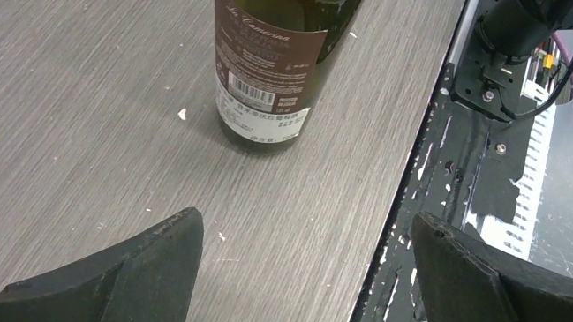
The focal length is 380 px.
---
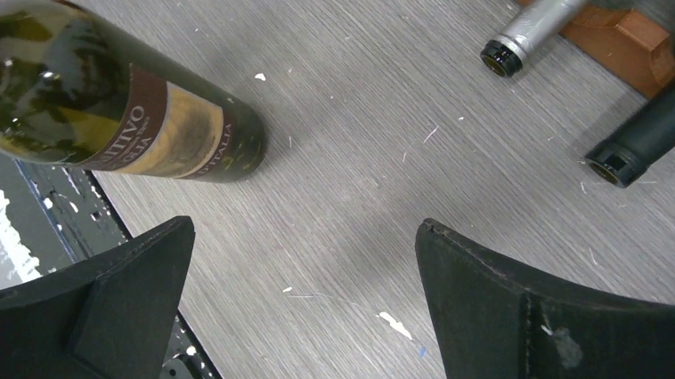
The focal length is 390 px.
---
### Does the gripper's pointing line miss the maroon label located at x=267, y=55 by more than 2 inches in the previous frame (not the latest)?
no

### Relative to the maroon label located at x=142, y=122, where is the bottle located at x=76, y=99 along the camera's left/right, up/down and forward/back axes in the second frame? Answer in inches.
left 0.5 inches; up 0.2 inches; back 1.2 inches

